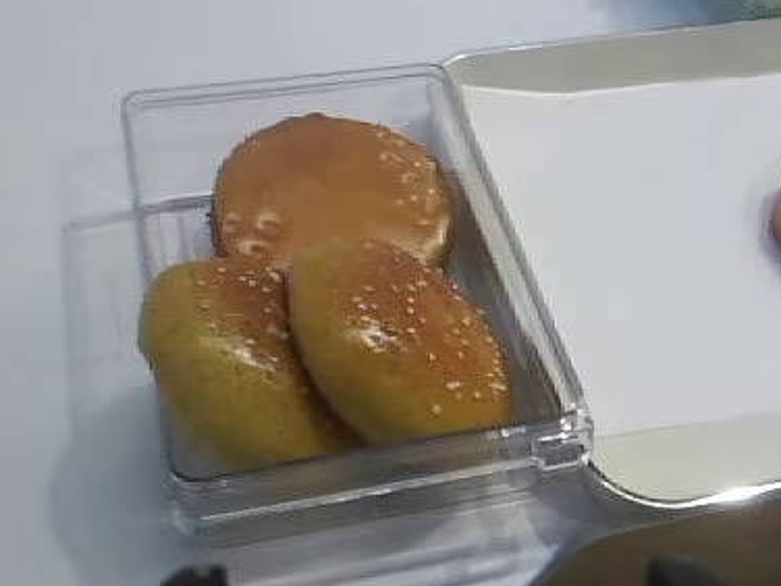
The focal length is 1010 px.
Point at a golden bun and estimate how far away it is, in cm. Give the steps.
Location: (214, 339)
Endpoints: (164, 401), (292, 343)
Size in the image = √((292 - 164)² + (401 - 343)²) = 141 px
Real size ≈ 4.2 cm
Depth = focal length × real size / size in the image = 1010 × 4.2 / 141 = 30.1 cm
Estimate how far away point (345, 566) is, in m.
0.338
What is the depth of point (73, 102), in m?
0.470
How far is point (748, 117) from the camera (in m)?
0.499
